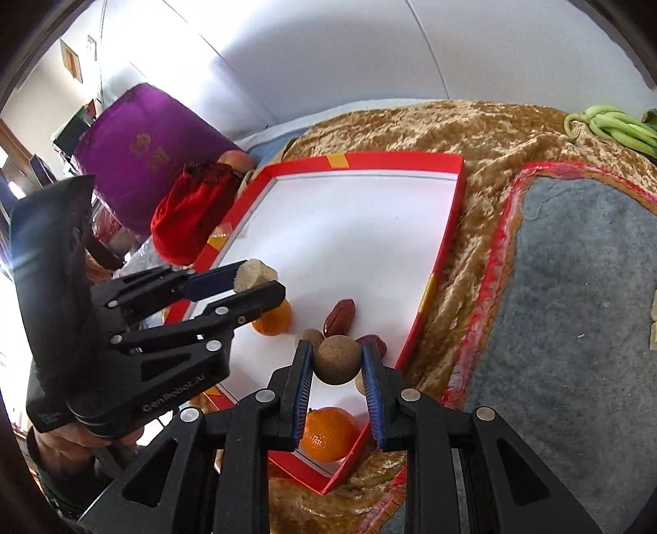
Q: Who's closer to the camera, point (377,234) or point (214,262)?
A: point (377,234)
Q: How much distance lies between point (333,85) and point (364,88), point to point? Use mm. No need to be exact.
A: 58 mm
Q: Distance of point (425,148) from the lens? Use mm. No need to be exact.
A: 221 mm
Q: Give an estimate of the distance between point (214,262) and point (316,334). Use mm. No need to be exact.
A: 197 mm
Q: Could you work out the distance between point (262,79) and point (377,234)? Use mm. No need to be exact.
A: 440 mm
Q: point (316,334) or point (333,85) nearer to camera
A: point (316,334)
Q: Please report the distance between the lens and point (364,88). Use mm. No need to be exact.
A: 311 mm
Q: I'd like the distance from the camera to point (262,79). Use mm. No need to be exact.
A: 371 mm
